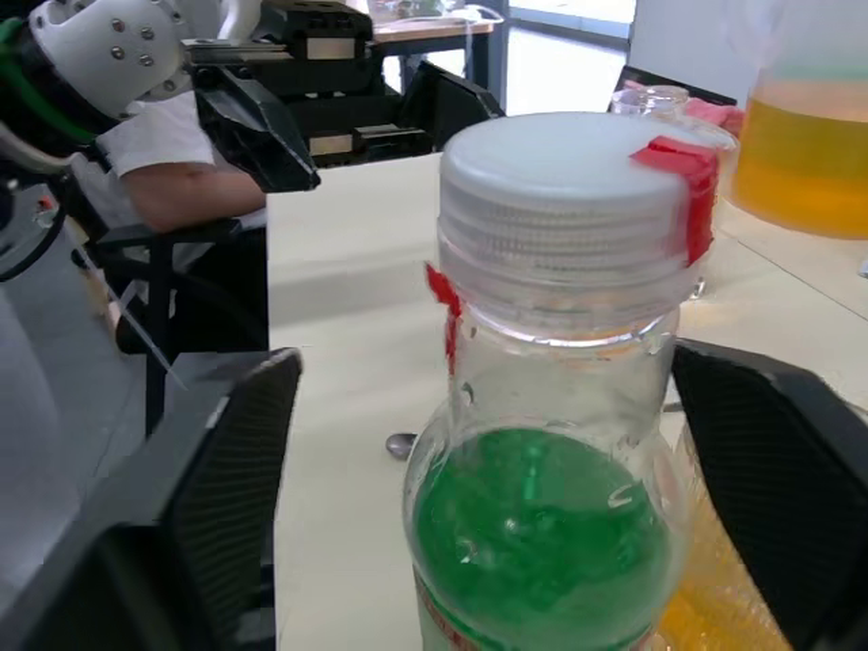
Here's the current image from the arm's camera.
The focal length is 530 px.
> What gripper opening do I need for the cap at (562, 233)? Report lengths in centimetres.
For the cap at (562, 233), the width is 3.1 centimetres.
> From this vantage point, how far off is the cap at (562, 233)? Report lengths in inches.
The distance from the camera to the cap at (562, 233) is 2.4 inches.
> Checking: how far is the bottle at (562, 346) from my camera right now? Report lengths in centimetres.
From the viewpoint of this photo, the bottle at (562, 346) is 7.4 centimetres away.
